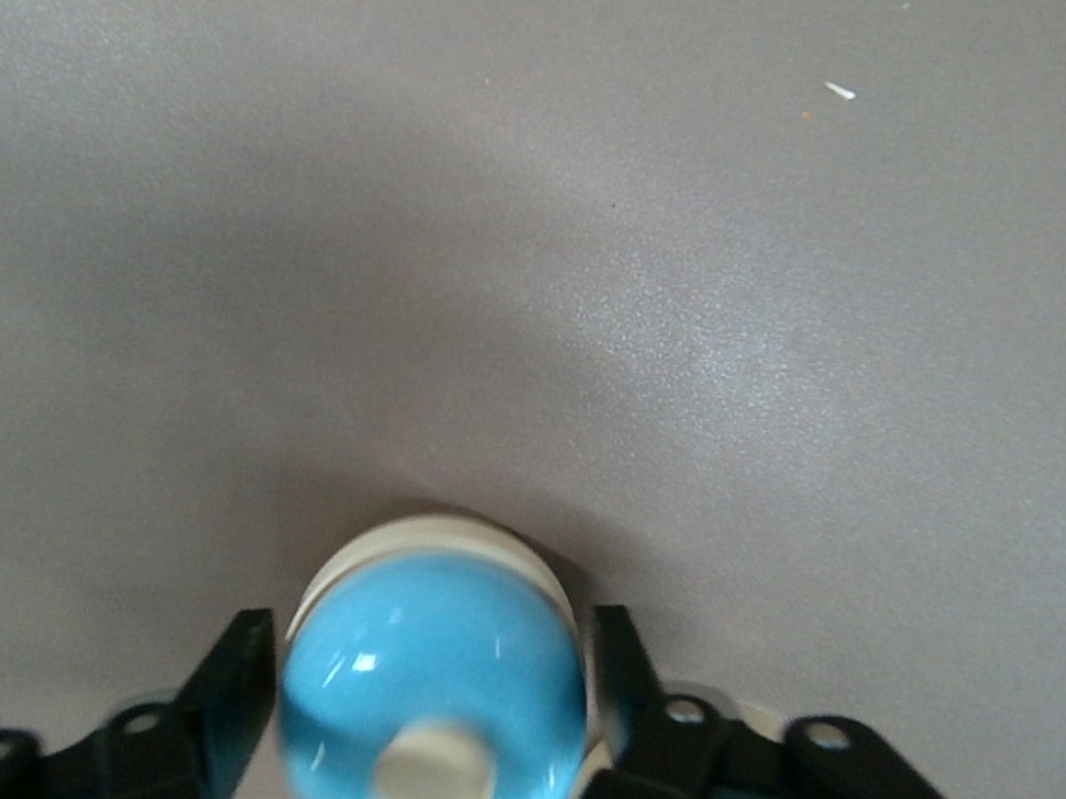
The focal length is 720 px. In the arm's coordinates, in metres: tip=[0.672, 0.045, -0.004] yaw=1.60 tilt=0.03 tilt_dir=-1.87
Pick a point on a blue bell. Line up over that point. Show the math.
Blue bell: pixel (433, 682)
Where the gripper would land: (432, 634)
Gap right in the picture ≈ 0.004 m
Gap up in the picture ≈ 0.012 m (measured in the arm's xy plane; from this camera angle, the point appears below the landing spot)
Picture right, in the arm's axes = (cos(yaw), sin(yaw)) = (cos(1.60), sin(1.60)) = (-0.029, 1.000)
Picture up, in the arm's axes = (-sin(yaw), cos(yaw)) = (-1.000, -0.029)
Move = gap right × picture right + gap up × picture up = 0.004 × (-0.029, 1.000) + 0.012 × (-1.000, -0.029) = (-0.012, 0.004) m
New position = tip + move = (0.672, 0.045) + (-0.012, 0.004) = (0.660, 0.049) m
Length of the move = √((-0.012)² + 0.004²) = 0.013 m
Lined up before moving (within 0.02 m)? 0.013 < 0.02, so yes
